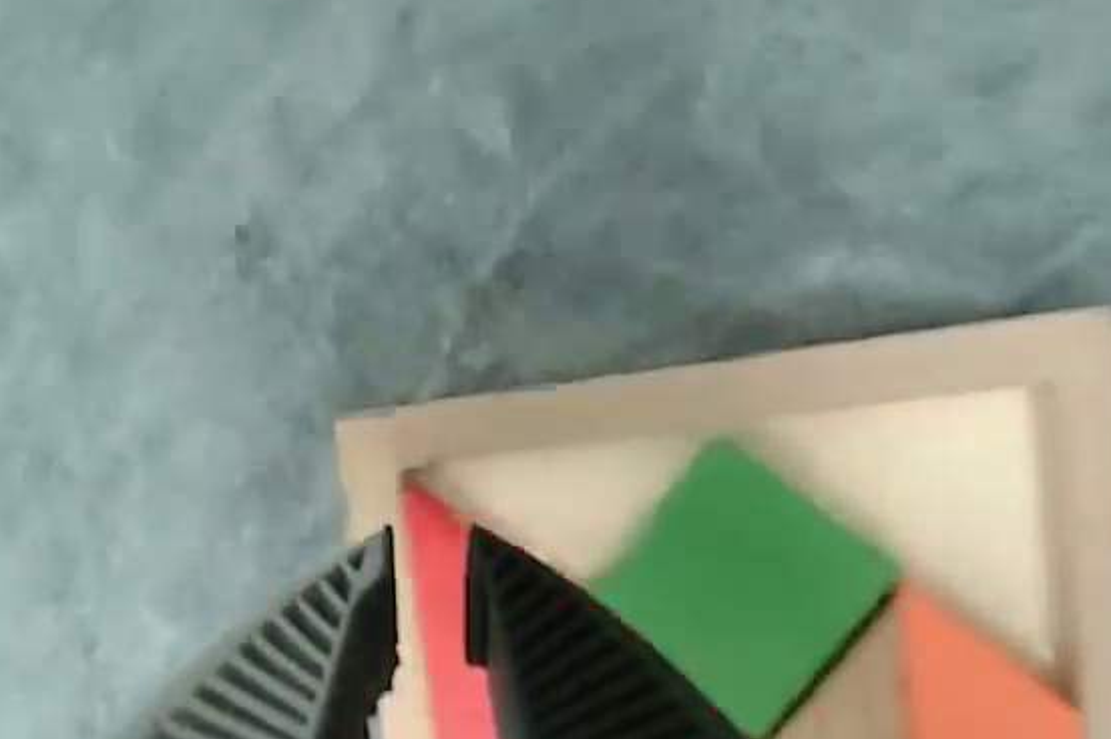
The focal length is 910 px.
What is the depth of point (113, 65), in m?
0.17
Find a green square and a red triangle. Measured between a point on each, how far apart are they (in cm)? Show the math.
Green square: at (744, 581), depth ≈ 14.9 cm
Red triangle: at (442, 731), depth ≈ 15.7 cm
Offset across the image ≈ 5.7 cm
Depth offset = 15.7 − 14.9 = 0.8 cm
Total distance = √(offset across the image² + depth offset²) = √(5.7² + 0.8²) = 5.8 cm
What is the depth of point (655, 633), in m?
0.15
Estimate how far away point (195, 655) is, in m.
0.17
